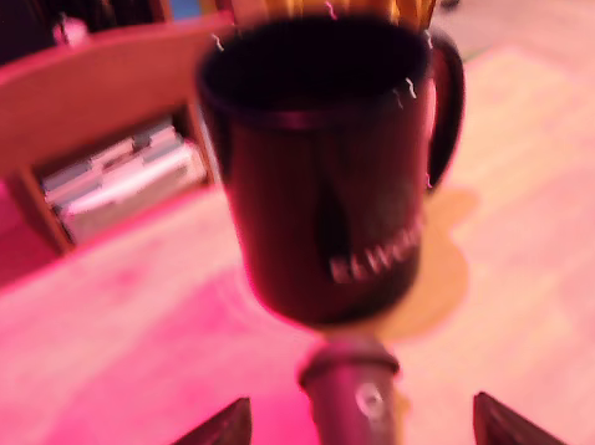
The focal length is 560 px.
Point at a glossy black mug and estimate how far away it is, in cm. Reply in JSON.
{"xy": [315, 100], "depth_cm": 23.8}
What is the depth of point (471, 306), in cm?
23.9
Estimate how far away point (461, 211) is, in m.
0.28
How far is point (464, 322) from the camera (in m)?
0.23
